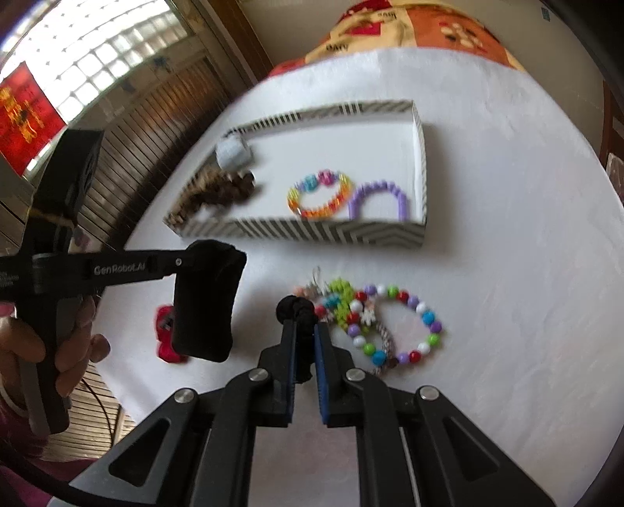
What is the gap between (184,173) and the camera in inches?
17.39

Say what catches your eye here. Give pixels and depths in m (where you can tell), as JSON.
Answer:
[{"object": "black scrunchie", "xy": [298, 312], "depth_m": 0.128}, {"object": "striped tray", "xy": [312, 230], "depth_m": 0.215}, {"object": "purple bracelet", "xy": [380, 197]}, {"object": "rainbow bracelet", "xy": [320, 192]}]

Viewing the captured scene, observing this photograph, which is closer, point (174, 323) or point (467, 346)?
point (467, 346)

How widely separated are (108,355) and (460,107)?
697 mm

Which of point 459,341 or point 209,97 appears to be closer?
point 459,341

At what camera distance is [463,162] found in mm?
215

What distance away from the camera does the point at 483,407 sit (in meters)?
0.112

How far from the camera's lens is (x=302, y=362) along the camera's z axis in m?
0.123

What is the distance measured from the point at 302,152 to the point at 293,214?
119 millimetres

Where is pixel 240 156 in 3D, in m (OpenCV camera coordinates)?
(-0.093, -0.169, 0.329)

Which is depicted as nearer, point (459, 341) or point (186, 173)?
point (459, 341)

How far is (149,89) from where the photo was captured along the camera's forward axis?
1.320 ft

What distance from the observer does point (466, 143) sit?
225mm

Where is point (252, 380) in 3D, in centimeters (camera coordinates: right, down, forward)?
(-1.5, 3.6, 6.9)

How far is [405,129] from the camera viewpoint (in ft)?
0.887

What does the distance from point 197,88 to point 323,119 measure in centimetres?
51.7

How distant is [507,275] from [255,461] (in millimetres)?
265

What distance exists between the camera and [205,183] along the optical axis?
0.316 metres
